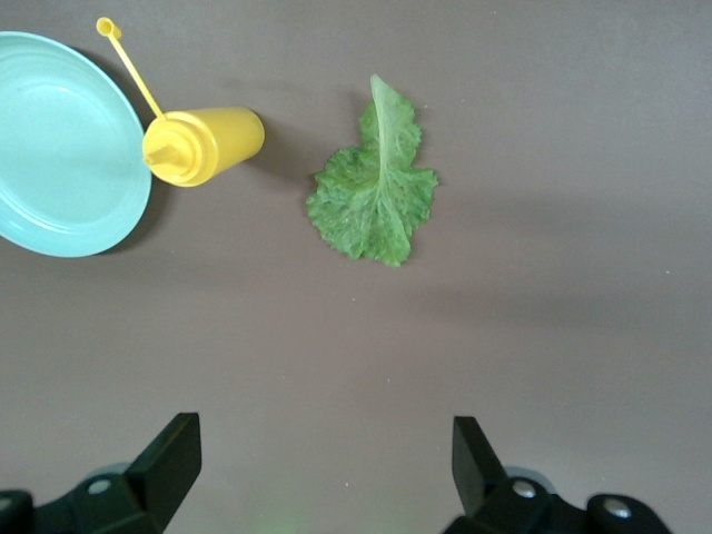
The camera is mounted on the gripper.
<question>If the photo were cut vertically halfway between the green lettuce leaf and the yellow squeeze bottle at <191, 145>, would the yellow squeeze bottle at <191, 145> be on the left or right piece? Return JSON.</question>
<answer>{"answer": "left"}</answer>
<question>A speaker who always confuses left and right asks for 'the right one' of the green lettuce leaf and the yellow squeeze bottle at <191, 145> in this picture. Which do they actually want, the green lettuce leaf or the yellow squeeze bottle at <191, 145>? Return JSON.</question>
<answer>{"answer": "the yellow squeeze bottle"}</answer>
<question>Would the green lettuce leaf need a longer hook than the yellow squeeze bottle at <191, 145> to pull it in to the camera? Return JSON.</question>
<answer>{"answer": "yes"}</answer>
<question>If I tell someone to run a cable straight from the camera to one object, which needs less cable, the green lettuce leaf or the yellow squeeze bottle at <191, 145>? Return JSON.</question>
<answer>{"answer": "the yellow squeeze bottle"}</answer>
